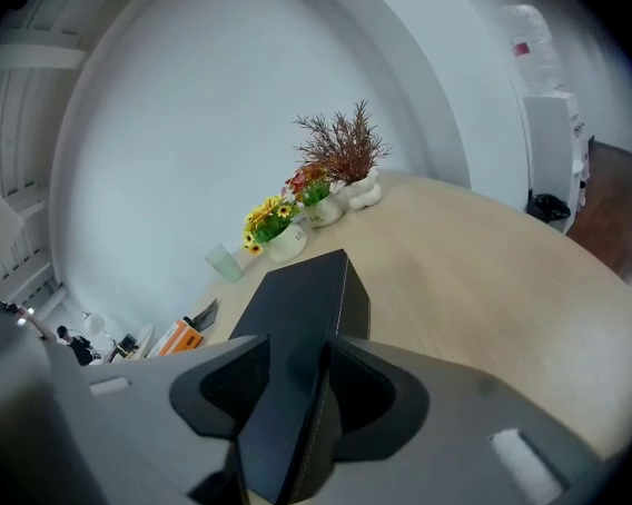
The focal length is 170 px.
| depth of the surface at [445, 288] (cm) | 17.8 |
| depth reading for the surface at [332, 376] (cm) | 8.7 |
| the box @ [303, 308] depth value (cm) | 13.1 |
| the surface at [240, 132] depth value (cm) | 65.2 |
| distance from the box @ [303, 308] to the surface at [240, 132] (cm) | 87.3 |
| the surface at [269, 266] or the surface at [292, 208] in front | surface at [292, 208] |
